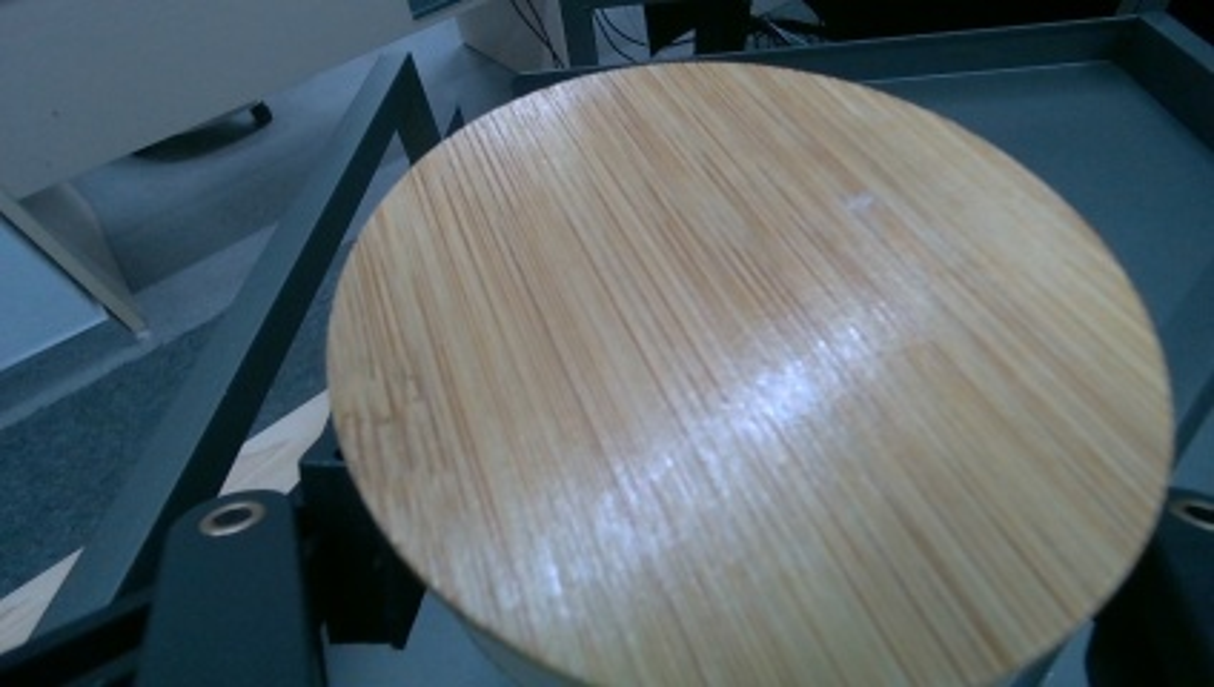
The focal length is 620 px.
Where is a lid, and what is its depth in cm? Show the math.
Location: (745, 376)
Edge pixels: (330, 374), (1166, 374)
Size in the image = 1166 − 330 = 836 px
Physical size ≈ 9.2 cm
Distance from the camera = focal length × physical size ÷ size in the image = 620 × 9.2 ÷ 836 = 6.8 cm
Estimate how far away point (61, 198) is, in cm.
147.7
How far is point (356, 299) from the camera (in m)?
0.079
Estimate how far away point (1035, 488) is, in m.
0.060
